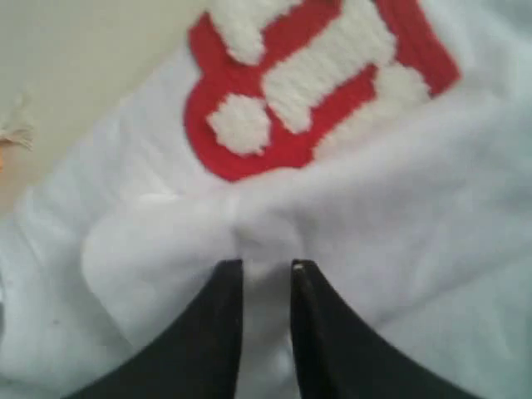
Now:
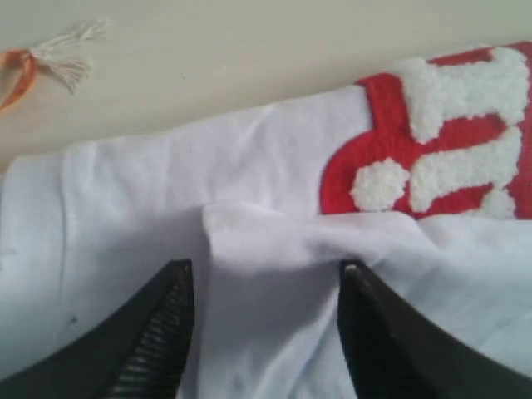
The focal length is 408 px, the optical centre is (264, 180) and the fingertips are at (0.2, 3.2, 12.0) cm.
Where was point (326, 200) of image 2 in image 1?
[201, 160]
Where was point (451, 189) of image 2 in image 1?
[322, 93]
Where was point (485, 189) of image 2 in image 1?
[368, 74]
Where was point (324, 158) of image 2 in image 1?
[178, 123]
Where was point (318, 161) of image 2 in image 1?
[175, 128]
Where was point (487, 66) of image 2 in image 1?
out of view
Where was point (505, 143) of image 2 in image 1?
[351, 15]
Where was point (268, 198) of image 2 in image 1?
[155, 179]
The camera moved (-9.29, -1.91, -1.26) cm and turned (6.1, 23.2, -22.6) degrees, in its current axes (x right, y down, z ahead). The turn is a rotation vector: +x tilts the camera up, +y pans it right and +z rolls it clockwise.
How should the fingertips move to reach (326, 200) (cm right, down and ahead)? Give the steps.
In image 1: (201, 160)
Lens distortion: small
Without the rotation = (201, 160) rotated by (-6.1, -23.2, 22.6) degrees = (21, 141)
Disparity in x = 21 - 326 = -305 px
Pixels from centre = 21 - 264 = -243 px
Depth = (focal length · move right - pixels from centre · move ahead) / disparity = (408 · (-9.29) - (-243) · (-1.26)) / (-305) = (-3790.32 - 306.18) / (-305) = -4096.5 / (-305) = 13.4 cm
Right of the camera = (x - centre x) · depth / focal length = (326 - 264) · 13.4 / 408 = 2.0 cm
Down from the camera = (y - centre y) · depth / focal length = (200 - 180) · 13.4 / 408 = 0.7 cm
From the fingertips = (right, down, depth) - fingertips = (2.0, 0.7, 13.4) - (0.2, 3.2, 12.0) = (1.8, -2.5, 1.4) cm
Would closing now pinch that exact spot? no
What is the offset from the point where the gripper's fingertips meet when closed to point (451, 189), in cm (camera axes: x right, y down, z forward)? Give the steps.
In image 1: (322, 93)
Lens distortion: small
Without the rotation = (322, 93) rotated by (-6.1, -23.2, 22.6) degrees = (179, 133)
Disparity in x = 179 - 451 = -272 px
Pixels from centre = 179 - 264 = -85 px
Depth = (focal length · move right - pixels from centre · move ahead) / disparity = (408 · (-9.29) - (-85) · (-1.26)) / (-272) = (-3790.32 - 107.1) / (-272) = -3897.42 / (-272) = 14.3 cm
Right of the camera = (x - centre x) · depth / focal length = (451 - 264) · 14.3 / 408 = 6.6 cm
Down from the camera = (y - centre y) · depth / focal length = (189 - 180) · 14.3 / 408 = 0.3 cm
From the fingertips = (right, down, depth) - fingertips = (6.6, 0.3, 14.3) - (0.2, 3.2, 12.0) = (6.4, -2.9, 2.3) cm
Would closing now pinch that exact spot? no
